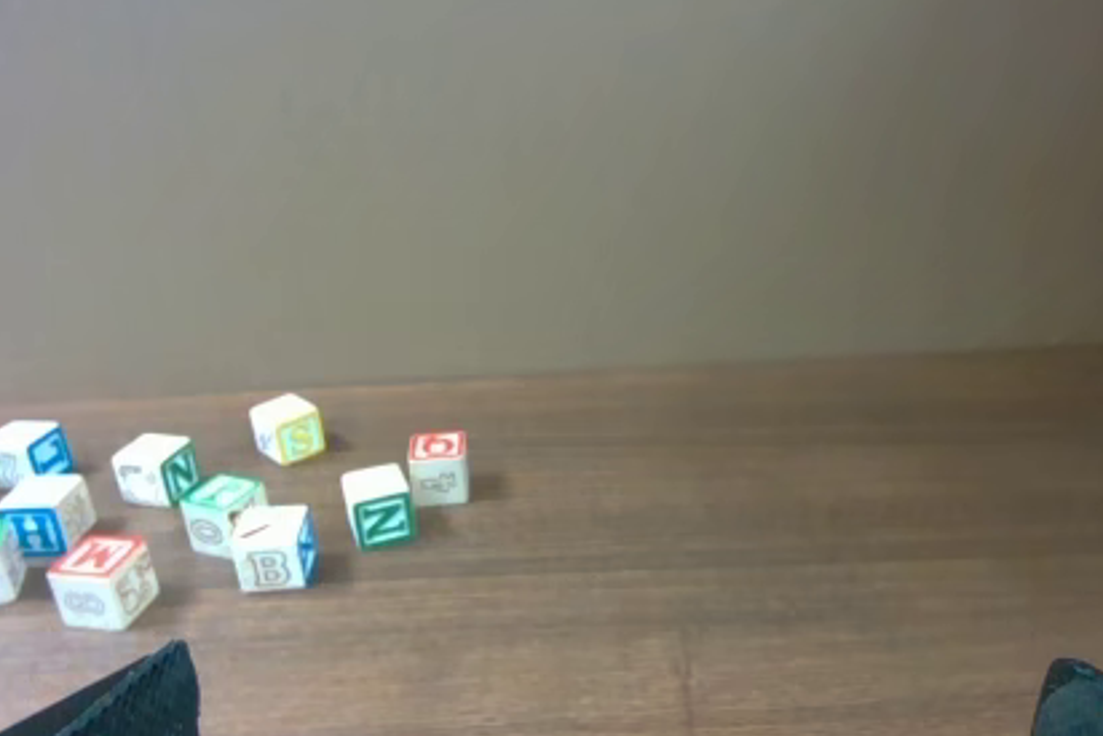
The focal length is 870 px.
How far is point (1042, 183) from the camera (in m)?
0.610
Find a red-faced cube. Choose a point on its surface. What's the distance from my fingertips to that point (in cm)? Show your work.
Where the fingertips would meet: at (613, 702), depth ≈ 9.5 cm
Red-faced cube: at (103, 582), depth ≈ 38.1 cm
Forward = object depth - fingertip depth = 38.1 - 9.5 = 28.6 cm
Right of the fingertips ≈ -22.6 cm
Down from the fingertips ≈ 5.3 cm
Straight-line distance = sqrt(forward^2 + right^2 + down^2) = sqrt(28.6^2 + (-22.6)^2 + 5.3^2) = 36.8 cm
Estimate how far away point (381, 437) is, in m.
0.553
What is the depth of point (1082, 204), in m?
0.619
